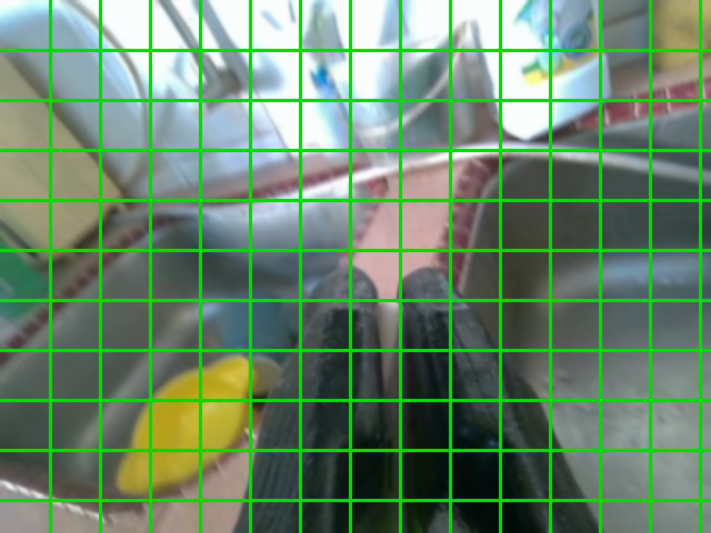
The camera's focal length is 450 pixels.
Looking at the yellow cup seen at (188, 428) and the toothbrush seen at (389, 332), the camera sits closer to the toothbrush.
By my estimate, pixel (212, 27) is 476 millimeters from the camera.
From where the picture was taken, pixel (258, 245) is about 548 millimeters away.
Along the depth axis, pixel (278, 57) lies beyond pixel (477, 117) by 110 millimeters.
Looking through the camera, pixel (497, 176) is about 342 millimeters away.
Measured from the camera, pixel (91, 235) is 636 millimeters away.
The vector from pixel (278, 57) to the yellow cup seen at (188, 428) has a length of 383 millimeters.
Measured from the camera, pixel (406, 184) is 368 millimeters away.
